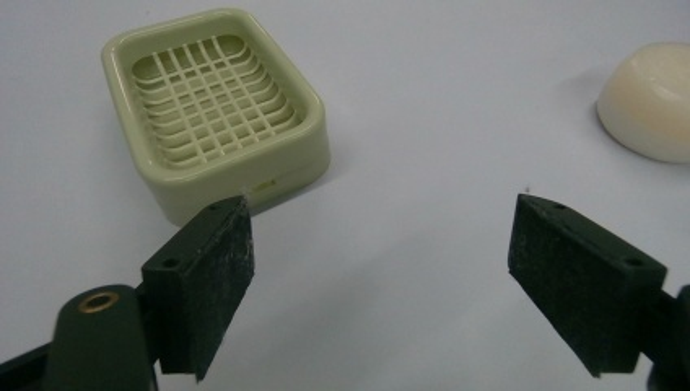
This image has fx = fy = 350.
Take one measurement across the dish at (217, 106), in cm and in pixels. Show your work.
Physical size ~ 8.3 cm
Opposite edges: (130, 142), (307, 83)
Apparent size = sqrt((307 - 130)**2 + (142 - 83)**2) = 187 px
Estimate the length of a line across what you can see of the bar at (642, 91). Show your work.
Physical size ~ 5.7 cm
Opposite edges: (642, 48), (642, 153)
Apparent size = 153 - 48 = 105 px
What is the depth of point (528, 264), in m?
0.09
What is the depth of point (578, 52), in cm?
24.7
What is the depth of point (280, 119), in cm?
18.2
